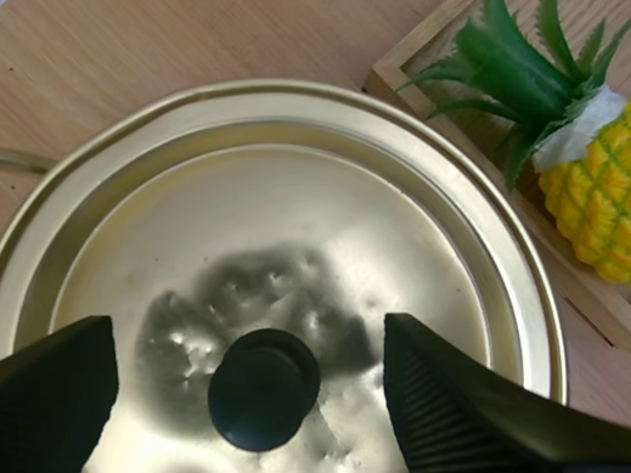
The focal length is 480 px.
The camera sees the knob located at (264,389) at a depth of 11.0 cm.
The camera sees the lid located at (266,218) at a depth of 13.9 cm.
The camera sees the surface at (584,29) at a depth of 21.0 cm.
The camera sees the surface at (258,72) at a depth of 21.4 cm.
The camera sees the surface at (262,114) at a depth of 13.7 cm.
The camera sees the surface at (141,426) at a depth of 13.5 cm.
